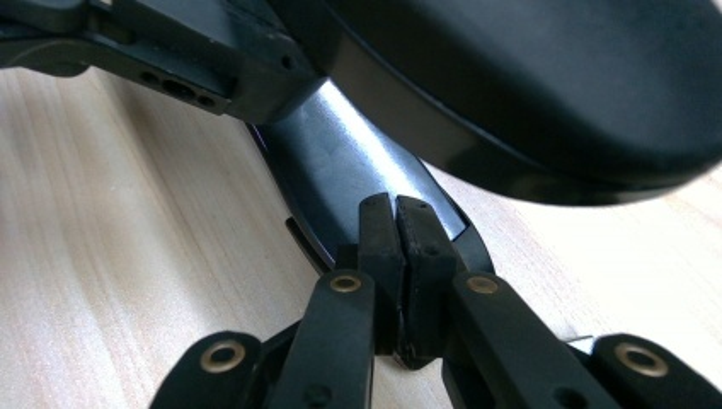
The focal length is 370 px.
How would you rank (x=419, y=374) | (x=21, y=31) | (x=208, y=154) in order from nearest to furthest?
(x=21, y=31) < (x=419, y=374) < (x=208, y=154)

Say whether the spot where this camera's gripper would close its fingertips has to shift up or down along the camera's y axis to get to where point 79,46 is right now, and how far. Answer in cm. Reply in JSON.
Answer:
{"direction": "up", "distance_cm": 3.2}

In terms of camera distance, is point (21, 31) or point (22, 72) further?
point (22, 72)

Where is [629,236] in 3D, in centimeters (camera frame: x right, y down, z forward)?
(10.3, 1.2, 14.1)

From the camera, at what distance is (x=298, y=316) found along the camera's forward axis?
0.118 meters

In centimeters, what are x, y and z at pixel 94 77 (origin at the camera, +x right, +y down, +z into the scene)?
(-10.6, -5.0, 14.6)

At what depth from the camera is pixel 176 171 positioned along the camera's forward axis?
13.4 cm

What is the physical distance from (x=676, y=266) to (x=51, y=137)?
237mm

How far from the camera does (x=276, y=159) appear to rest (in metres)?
0.123

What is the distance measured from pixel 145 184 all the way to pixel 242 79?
0.266ft

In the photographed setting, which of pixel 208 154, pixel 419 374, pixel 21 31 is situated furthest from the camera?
pixel 208 154

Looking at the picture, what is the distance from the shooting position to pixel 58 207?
0.125 metres

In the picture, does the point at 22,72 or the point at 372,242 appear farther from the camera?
the point at 22,72

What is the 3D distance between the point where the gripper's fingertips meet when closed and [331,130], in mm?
40

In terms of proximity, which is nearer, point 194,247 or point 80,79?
point 194,247

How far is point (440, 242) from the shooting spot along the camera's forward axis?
0.066 meters

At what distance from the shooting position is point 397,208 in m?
0.085

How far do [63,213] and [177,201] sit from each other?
3.7 centimetres

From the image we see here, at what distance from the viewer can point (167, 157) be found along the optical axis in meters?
0.136

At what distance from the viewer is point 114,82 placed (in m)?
0.146

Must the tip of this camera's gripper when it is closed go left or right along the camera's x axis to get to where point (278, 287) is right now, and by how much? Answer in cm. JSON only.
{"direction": "left", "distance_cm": 3.6}

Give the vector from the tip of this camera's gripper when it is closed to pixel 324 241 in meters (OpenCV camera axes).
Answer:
(-0.020, 0.005, 0.000)

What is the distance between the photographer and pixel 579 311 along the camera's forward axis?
0.417ft

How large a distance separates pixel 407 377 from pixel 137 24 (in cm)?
11.1

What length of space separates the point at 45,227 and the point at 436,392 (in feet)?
0.451

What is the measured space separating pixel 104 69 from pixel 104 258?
0.256 ft

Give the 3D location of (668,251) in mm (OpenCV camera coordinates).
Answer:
(117, 18, 140)
